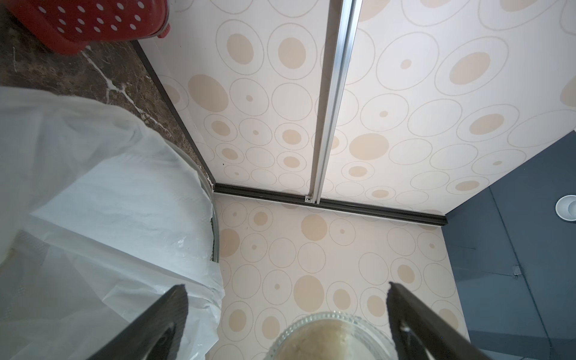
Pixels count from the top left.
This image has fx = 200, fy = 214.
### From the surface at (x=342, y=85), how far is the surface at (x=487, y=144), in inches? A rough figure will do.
The estimated distance from the surface at (x=487, y=144) to the surface at (x=342, y=85) is 17 inches.

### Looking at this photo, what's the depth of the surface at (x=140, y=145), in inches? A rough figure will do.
The camera sees the surface at (x=140, y=145) at a depth of 4 inches.

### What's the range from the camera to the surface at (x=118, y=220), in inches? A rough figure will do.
The distance from the camera to the surface at (x=118, y=220) is 8 inches.

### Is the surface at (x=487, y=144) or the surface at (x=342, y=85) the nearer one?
Of the two, the surface at (x=487, y=144) and the surface at (x=342, y=85), the one nearest the camera is the surface at (x=342, y=85).

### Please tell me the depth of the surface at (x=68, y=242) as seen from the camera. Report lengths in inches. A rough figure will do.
The camera is separated from the surface at (x=68, y=242) by 9 inches.

